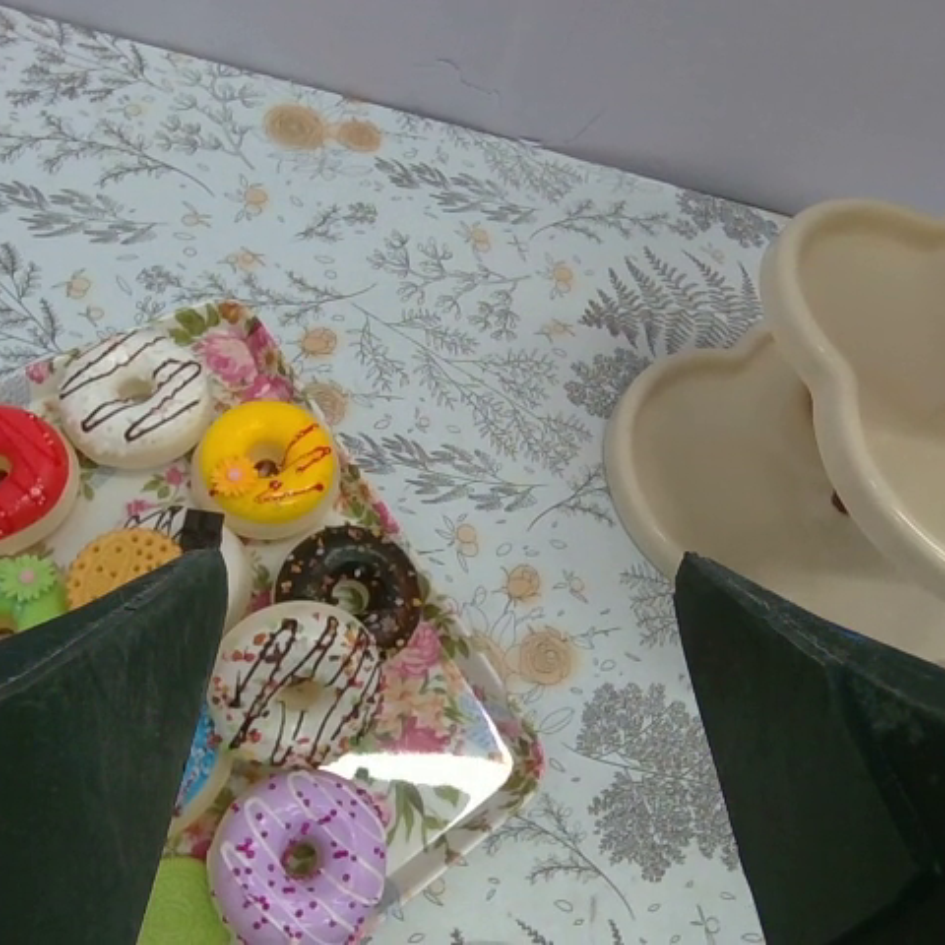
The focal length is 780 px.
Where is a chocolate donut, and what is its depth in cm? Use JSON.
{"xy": [337, 556], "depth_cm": 34.8}
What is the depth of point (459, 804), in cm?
34.5
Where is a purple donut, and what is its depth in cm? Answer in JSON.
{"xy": [298, 857], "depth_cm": 31.1}
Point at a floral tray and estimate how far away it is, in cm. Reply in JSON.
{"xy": [449, 762], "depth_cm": 35.2}
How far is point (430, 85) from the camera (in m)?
0.503
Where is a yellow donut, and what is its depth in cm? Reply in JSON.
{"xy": [266, 463], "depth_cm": 36.4}
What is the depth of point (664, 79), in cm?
48.6
